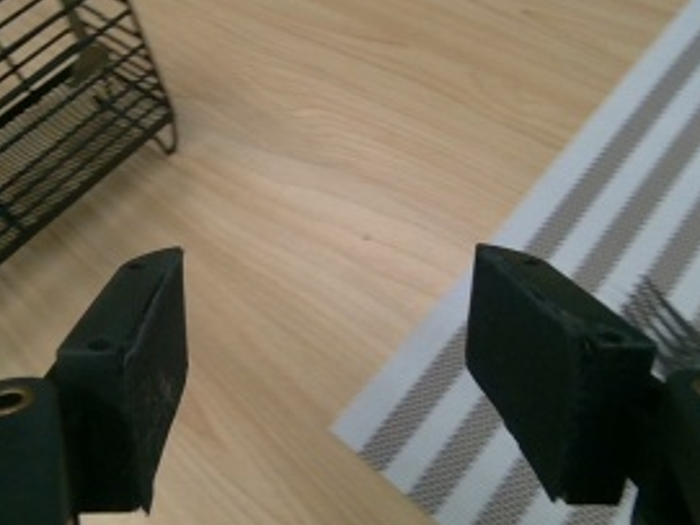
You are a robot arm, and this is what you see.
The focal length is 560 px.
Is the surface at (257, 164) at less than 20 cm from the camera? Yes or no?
no
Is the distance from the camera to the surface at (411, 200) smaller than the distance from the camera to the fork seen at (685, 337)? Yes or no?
no
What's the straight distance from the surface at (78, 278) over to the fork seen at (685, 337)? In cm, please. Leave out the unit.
26.2
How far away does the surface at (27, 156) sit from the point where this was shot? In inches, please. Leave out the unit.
11.9
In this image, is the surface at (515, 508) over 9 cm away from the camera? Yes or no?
yes
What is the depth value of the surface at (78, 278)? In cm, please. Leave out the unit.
26.1
